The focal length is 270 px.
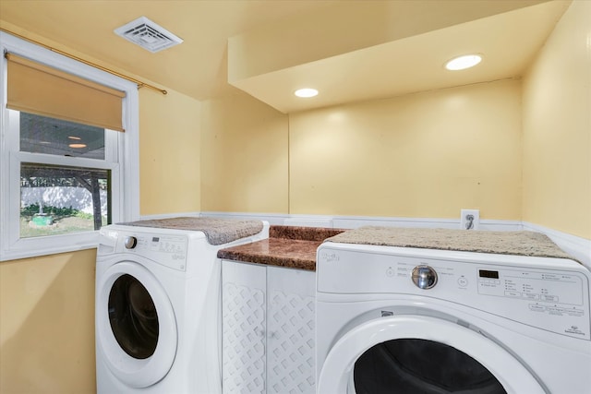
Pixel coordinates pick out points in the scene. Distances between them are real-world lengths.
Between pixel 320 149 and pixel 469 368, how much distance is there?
146 cm

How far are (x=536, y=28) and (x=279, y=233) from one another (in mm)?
1593

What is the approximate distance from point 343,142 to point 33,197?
5.97ft

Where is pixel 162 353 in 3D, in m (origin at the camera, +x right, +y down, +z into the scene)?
(-0.57, 0.68, 1.18)

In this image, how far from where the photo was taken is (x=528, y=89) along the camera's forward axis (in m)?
1.35

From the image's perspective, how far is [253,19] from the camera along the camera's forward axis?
138cm

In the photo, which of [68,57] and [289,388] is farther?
[68,57]

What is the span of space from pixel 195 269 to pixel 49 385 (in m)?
1.12

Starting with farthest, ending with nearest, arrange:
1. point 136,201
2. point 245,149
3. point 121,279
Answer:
point 245,149 > point 136,201 > point 121,279

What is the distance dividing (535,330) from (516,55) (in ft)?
3.97

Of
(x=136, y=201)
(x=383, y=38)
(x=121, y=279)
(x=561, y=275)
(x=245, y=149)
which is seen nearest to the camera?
(x=561, y=275)

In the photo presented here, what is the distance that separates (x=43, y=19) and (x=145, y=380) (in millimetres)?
1788

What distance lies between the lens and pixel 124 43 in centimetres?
156

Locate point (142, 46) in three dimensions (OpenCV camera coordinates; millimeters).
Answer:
(-889, -876, 1594)

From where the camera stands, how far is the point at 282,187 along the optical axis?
6.83 feet

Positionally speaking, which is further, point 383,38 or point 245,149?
point 245,149

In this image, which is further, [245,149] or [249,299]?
[245,149]

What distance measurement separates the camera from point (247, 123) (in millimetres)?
2229

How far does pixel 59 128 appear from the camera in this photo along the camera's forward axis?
1587mm

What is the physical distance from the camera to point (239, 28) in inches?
56.9

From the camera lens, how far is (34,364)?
1417mm

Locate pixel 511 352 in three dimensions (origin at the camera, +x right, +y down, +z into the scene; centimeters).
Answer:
(52, 38, 67)

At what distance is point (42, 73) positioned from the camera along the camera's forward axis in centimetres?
146
